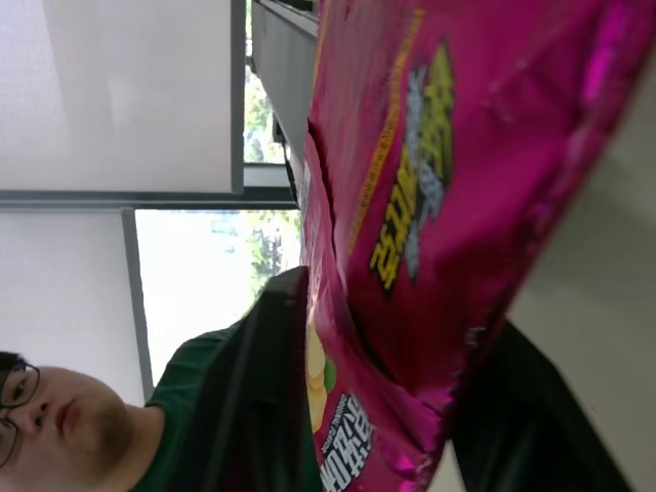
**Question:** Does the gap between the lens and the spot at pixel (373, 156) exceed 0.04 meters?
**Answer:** yes

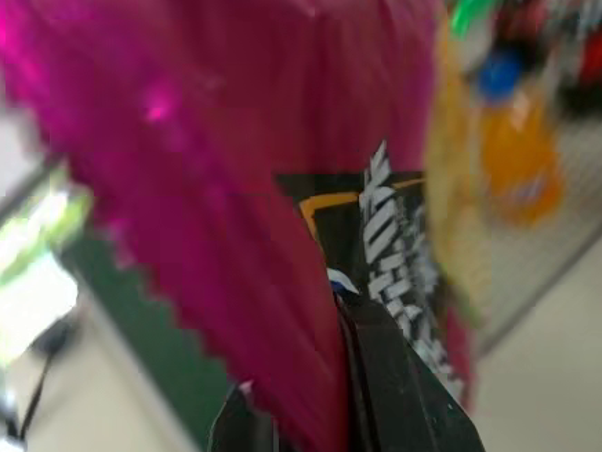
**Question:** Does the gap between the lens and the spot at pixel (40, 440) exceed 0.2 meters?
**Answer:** yes

